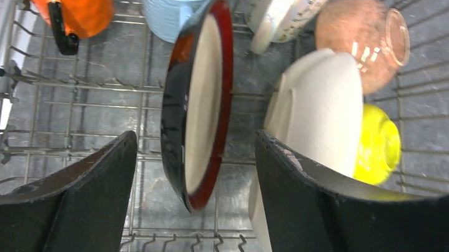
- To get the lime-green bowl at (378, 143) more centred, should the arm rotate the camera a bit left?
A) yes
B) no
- B) no
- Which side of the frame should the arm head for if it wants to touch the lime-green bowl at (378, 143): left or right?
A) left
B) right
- B) right
